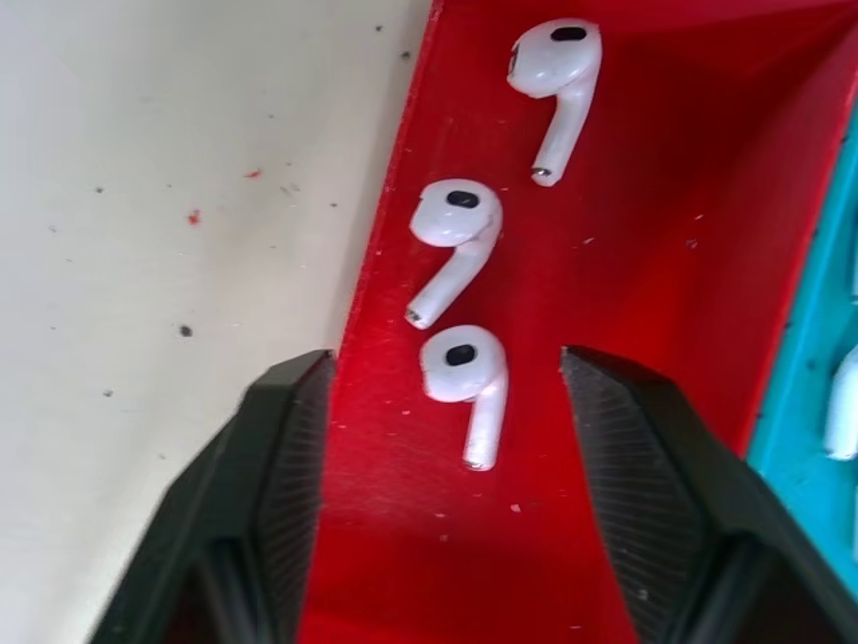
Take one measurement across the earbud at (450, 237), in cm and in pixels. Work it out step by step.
Real span ≈ 3.8 cm
Opposite edges: (417, 326), (472, 181)
Span in pixels = √((472 − 417)² + (326 − 181)²) = 155 px
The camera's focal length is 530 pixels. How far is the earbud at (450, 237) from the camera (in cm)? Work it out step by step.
Depth = focal length × real span / span in pixels = 530 × 3.8 / 155 = 13.0 cm
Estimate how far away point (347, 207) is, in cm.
13.5
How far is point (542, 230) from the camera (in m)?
0.136
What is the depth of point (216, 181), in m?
0.135
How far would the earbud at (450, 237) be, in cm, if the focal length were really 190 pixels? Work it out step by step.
Depth = focal length × real span / span in pixels = 190 × 3.8 / 155 = 4.7 cm
